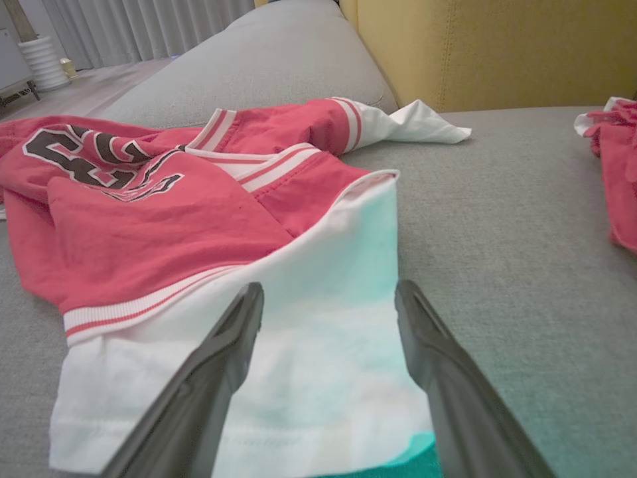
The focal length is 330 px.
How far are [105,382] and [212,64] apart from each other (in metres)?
0.704

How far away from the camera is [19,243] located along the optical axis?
17.9 centimetres

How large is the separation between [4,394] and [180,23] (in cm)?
380.4

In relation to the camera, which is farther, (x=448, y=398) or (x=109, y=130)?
(x=109, y=130)

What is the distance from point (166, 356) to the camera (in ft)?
0.403

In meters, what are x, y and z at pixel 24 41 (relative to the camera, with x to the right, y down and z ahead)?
(-2.322, -1.566, 2.620)

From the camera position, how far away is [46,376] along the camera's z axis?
0.436 ft

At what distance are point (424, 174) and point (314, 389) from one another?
163 millimetres

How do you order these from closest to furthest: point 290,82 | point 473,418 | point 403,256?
1. point 473,418
2. point 403,256
3. point 290,82

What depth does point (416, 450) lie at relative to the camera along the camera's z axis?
92 millimetres

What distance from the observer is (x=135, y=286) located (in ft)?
0.482

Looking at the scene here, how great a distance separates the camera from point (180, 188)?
189 millimetres

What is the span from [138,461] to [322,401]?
71 mm

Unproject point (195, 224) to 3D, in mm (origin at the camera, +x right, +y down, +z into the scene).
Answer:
(-62, -7, 166)

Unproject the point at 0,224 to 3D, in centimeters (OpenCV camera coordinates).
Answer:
(-23.3, -1.1, 23.7)

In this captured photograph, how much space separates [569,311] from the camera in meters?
0.130

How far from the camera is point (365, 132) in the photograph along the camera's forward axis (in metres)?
0.250

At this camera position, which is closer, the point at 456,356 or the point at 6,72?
the point at 456,356

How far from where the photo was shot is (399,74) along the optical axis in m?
0.583

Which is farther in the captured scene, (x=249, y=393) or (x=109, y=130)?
(x=109, y=130)

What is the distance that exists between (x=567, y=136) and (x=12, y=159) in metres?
0.410

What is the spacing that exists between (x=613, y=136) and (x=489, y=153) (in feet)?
0.271

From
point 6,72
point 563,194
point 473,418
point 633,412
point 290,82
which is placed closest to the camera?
point 473,418
